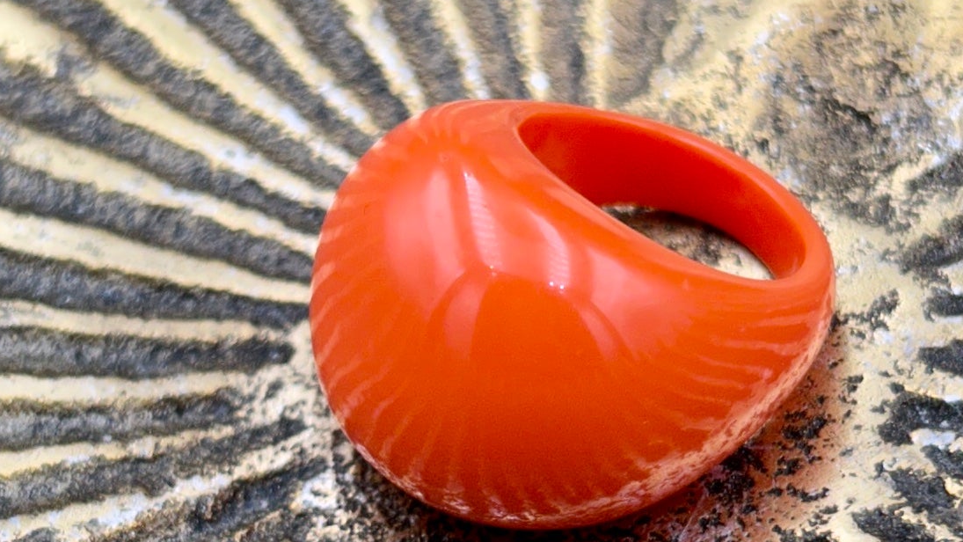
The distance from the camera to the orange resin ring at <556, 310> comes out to 13 cm.
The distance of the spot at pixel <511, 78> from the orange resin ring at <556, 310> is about 4 cm.
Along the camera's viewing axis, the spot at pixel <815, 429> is 15 cm out.
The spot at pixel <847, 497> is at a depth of 15 cm.
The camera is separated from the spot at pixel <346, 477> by 16 cm.
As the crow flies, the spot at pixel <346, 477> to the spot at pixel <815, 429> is 3 cm.
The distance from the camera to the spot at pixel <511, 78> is 17 cm.
